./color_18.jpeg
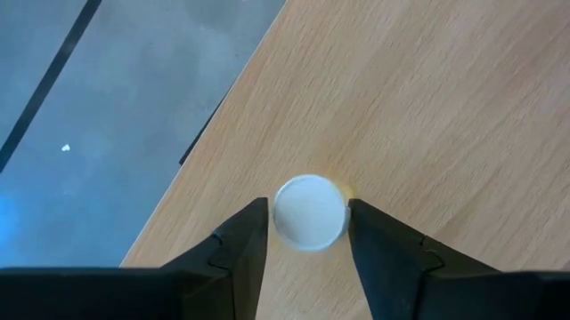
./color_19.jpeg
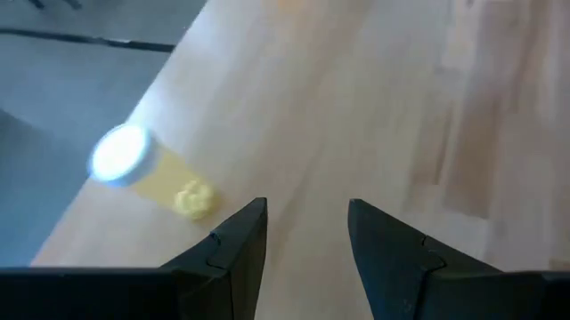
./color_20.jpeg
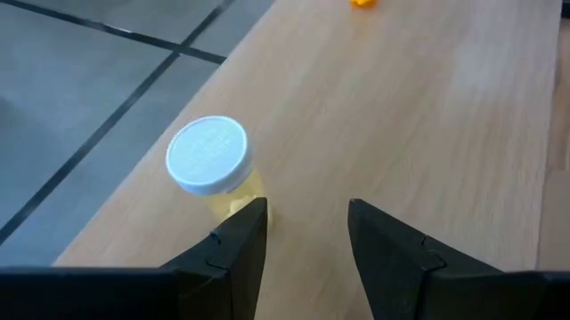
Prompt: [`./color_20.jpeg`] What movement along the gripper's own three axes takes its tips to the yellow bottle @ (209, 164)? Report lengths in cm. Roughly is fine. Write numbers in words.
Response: Left: three centimetres, up: three centimetres and back: two centimetres.

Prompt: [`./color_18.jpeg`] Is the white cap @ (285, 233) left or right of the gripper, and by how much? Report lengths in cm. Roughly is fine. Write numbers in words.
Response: Left: one centimetre.

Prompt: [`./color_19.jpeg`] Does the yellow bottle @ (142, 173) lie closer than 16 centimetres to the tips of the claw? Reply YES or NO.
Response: YES.

